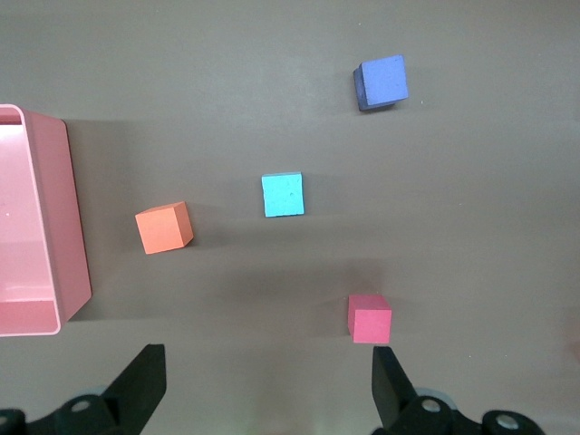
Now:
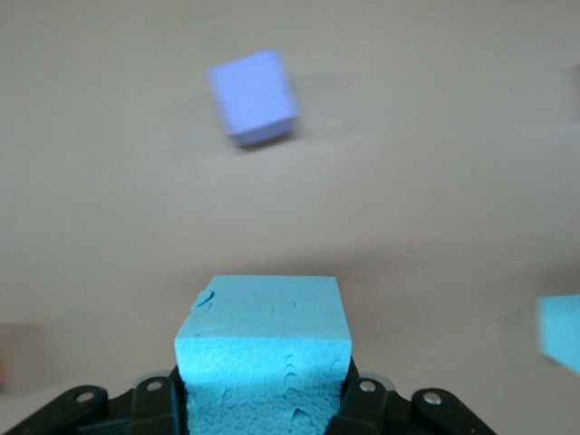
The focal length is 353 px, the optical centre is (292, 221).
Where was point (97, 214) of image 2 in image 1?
[263, 142]
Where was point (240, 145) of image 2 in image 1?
[362, 109]
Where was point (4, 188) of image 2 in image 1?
[207, 117]
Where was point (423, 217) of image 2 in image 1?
[466, 171]
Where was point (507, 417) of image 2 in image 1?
[493, 301]
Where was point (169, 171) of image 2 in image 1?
[312, 120]
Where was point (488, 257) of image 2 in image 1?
[502, 202]
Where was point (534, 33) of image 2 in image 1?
[563, 56]
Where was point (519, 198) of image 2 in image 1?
[529, 166]
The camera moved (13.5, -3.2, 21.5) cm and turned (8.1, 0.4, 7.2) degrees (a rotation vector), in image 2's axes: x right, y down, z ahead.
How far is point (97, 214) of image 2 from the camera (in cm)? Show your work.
Match in image 1: (263, 142)
Lens distortion: small
With the camera's turn undone = (263, 142) rotated by (-8.1, -0.4, -7.2) degrees = (255, 197)
Shift in x = 255 - 97 = 158 px
Pixels from centre = 255 - 292 = -37 px
Depth = (focal length * move right - pixels from centre * move ahead) / shift = (353 * 13.5 - (-37) * 21.5) / 158 = (4765.5 - (-795.5)) / 158 = 5561 / 158 = 35.2 cm
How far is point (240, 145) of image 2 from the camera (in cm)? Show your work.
Match in image 1: (362, 109)
Lens distortion: small
With the camera's turn undone = (362, 109) rotated by (-8.1, -0.4, -7.2) degrees = (346, 155)
Shift in x = 346 - 240 = 106 px
Pixels from centre = 346 - 292 = 54 px
Depth = (focal length * move right - pixels from centre * move ahead) / shift = (353 * 13.5 - 54 * 21.5) / 106 = (4765.5 - 1161) / 106 = 3604.5 / 106 = 34.0 cm
